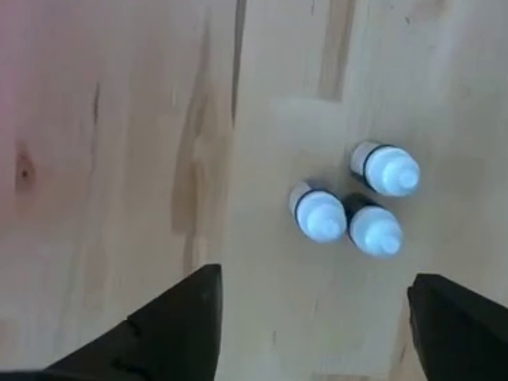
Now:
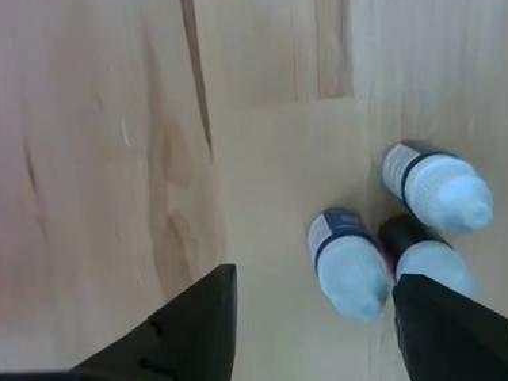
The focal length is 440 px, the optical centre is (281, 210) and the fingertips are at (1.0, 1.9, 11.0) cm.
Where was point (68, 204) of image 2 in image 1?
[118, 137]
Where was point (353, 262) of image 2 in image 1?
[322, 209]
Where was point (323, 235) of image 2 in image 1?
[303, 190]
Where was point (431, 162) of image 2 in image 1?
[385, 149]
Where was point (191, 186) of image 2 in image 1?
[212, 142]
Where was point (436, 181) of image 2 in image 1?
[386, 160]
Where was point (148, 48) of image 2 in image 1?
[205, 41]
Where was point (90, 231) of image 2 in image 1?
[129, 161]
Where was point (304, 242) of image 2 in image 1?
[287, 197]
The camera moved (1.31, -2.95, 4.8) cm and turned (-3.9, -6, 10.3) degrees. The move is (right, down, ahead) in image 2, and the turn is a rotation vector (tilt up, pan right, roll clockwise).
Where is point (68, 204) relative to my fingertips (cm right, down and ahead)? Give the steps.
Same point in image 1: (118, 137)
Lens distortion: small
Without the rotation = (118, 137) rotated by (3.9, 6, -10.3) degrees = (154, 135)
Disparity in x = 154 − 68 = 86 px
Pixels from centre = 154 − 281 = -127 px
Depth = (focal length × move right − pixels from centre × move ahead) ÷ disparity = (440 × 1.31 − (-127) × 4.8) ÷ 86 = (576.4 − (-609.6)) ÷ 86 = 1186 ÷ 86 = 13.8 cm
Right of the camera = (x − centre x) × depth ÷ focal length = (68 − 281) × 13.8 ÷ 440 = -6.7 cm
Down from the camera = (y − centre y) × depth ÷ focal length = (204 − 210) × 13.8 ÷ 440 = -0.2 cm
From the fingertips = (right, down, depth) − fingertips = (-6.7, -0.2, 13.8) − (1.0, 1.9, 11.0) = (-7.7, -2.1, 2.8) cm
Between the fingers? no
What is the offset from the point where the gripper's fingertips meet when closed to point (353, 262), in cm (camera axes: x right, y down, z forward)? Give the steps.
Same point in image 1: (322, 209)
Lens distortion: small
Without the rotation = (322, 209) rotated by (3.9, 6, -10.3) degrees = (365, 167)
Disparity in y = 167 − 262 = -95 px
Pixels from centre = 167 − 210 = -43 px
Depth = (focal length × move down − pixels from centre × move ahead) ÷ disparity = (440 × (-2.95) − (-43) × 4.8) ÷ (-95) = (-1298 − (-206.4)) ÷ (-95) = -1091.6 ÷ (-95) = 11.5 cm
Right of the camera = (x − centre x) × depth ÷ focal length = (353 − 281) × 11.5 ÷ 440 = 1.9 cm
Down from the camera = (y − centre y) × depth ÷ focal length = (262 − 210) × 11.5 ÷ 440 = 1.4 cm
From the fingertips = (right, down, depth) − fingertips = (1.9, 1.4, 11.5) − (1.0, 1.9, 11.0) = (0.9, -0.5, 0.5) cm
Between the fingers? maybe
